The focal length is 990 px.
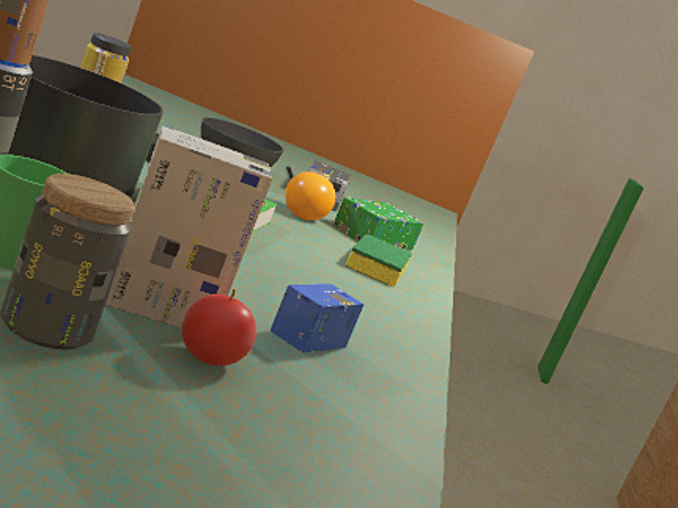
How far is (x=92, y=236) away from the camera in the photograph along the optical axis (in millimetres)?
765

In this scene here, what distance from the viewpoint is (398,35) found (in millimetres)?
2044

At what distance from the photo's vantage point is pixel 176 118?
1893 mm

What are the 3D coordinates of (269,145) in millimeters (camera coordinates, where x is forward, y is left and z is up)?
(1705, 118, 186)

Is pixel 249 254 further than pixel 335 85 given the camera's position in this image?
No

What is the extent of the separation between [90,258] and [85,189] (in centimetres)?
5.7

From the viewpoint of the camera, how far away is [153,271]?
0.914 meters

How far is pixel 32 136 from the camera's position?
46.18 inches

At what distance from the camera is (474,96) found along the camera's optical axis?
80.75 inches

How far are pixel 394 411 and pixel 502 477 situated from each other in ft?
6.101

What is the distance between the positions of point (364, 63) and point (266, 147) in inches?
17.74

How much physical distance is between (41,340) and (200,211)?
0.193 meters

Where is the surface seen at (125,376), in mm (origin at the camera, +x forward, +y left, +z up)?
(797, 172, -99)

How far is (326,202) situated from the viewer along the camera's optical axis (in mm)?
1501

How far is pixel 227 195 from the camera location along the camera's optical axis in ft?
2.955
